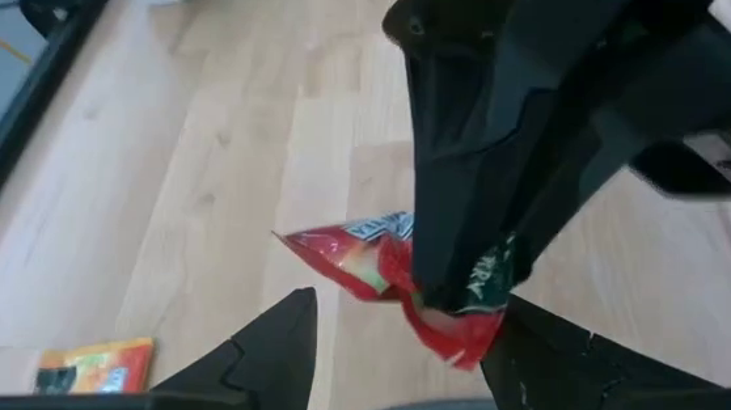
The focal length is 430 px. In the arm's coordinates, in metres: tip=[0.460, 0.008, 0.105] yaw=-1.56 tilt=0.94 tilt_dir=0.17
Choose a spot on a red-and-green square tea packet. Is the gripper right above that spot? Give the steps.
Red-and-green square tea packet: pixel (380, 265)
Where the gripper would land: (391, 295)
Offset right in the image ~ -0.001 m
Offset up in the image ~ 0.004 m
Image right, in the arm's axes = (cos(yaw), sin(yaw)) = (cos(-1.56), sin(-1.56)) = (0.011, -1.000)
Image up, in the arm's axes = (-sin(yaw), cos(yaw)) = (1.000, 0.011)
Move = offset right * image right + offset up * image up = -0.001 * (0.011, -1.000) + 0.004 * (1.000, 0.011) = (0.004, 0.001) m
New position = tip + move = (0.460, 0.008) + (0.004, 0.001) = (0.464, 0.009) m
Length of the move = sqrt(0.004**2 + 0.001**2) = 0.004 m
Lined up (within 0.02 m)? 0.004 < 0.02, so yes
